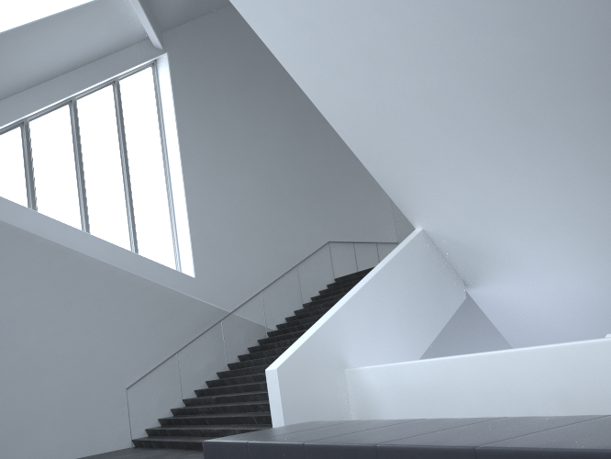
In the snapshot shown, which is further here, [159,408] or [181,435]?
[159,408]

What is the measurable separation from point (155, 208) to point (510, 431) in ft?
50.3

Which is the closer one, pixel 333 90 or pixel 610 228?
pixel 610 228

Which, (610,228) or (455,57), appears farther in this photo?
(610,228)

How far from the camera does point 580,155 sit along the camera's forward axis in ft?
38.3

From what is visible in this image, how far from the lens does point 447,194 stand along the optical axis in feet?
49.6

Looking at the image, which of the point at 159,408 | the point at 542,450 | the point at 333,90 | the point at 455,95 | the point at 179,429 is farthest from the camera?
the point at 159,408

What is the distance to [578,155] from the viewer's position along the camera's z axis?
11.7m

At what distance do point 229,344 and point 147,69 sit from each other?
7408mm

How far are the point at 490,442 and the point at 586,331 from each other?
482 inches

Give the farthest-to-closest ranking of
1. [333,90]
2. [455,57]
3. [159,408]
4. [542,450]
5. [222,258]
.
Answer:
1. [222,258]
2. [159,408]
3. [333,90]
4. [455,57]
5. [542,450]

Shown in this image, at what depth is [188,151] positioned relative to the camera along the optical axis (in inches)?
815

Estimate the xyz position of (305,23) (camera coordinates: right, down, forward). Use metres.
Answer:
(0.01, -3.22, 12.77)

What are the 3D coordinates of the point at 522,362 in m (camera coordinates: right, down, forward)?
(2.71, 1.66, 10.19)

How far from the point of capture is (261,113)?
23001 millimetres

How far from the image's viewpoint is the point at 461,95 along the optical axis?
475 inches

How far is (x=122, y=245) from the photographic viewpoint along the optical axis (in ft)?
63.5

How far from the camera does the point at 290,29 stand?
1320 centimetres

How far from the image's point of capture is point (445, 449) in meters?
5.75

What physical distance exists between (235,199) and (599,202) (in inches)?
436

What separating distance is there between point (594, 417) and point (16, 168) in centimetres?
1461

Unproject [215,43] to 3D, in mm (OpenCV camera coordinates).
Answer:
(-2468, -5067, 22235)

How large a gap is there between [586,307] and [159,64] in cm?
1212
